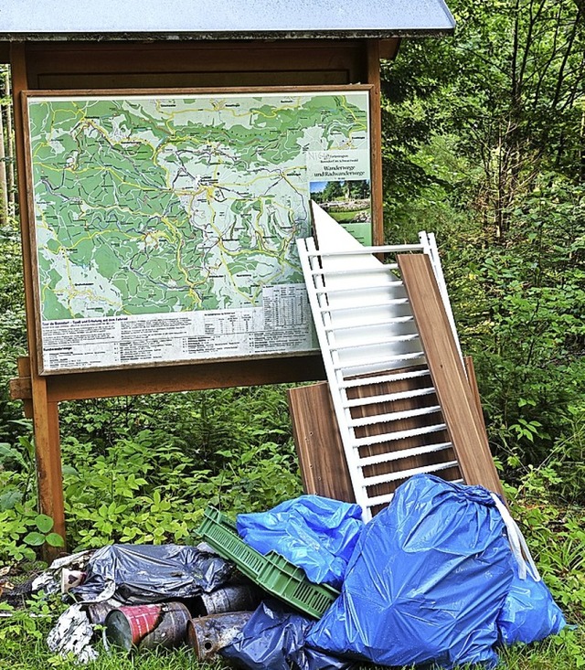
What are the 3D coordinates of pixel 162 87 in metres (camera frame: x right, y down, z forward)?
(-0.68, -1.30, 4.21)

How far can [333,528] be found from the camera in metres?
3.44

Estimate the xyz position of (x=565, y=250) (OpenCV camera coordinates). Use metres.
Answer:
(1.89, -0.58, 5.58)

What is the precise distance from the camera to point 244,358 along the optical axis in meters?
4.25

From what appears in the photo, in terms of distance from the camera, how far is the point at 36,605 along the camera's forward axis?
351cm

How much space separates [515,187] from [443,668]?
4.53 m

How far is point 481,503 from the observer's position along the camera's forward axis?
3.31 m

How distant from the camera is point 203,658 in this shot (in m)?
3.15

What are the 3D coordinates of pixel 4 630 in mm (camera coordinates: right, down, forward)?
(-1208, 1237, 3369)

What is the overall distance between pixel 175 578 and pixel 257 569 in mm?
475

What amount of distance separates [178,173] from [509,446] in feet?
9.71

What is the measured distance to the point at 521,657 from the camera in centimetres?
320

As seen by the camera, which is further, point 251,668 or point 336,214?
point 336,214

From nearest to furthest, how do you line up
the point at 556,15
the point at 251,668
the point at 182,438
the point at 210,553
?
the point at 251,668, the point at 210,553, the point at 182,438, the point at 556,15

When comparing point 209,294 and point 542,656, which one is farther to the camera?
point 209,294

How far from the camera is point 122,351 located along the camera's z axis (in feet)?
13.5

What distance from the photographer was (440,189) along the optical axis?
27.2 ft

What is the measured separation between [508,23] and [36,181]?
19.3ft

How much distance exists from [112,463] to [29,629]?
1.96 metres

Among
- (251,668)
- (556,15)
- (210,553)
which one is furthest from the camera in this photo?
(556,15)

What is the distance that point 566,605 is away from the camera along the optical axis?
371cm

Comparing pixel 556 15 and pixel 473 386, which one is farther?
pixel 556 15

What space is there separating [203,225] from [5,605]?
2038 millimetres
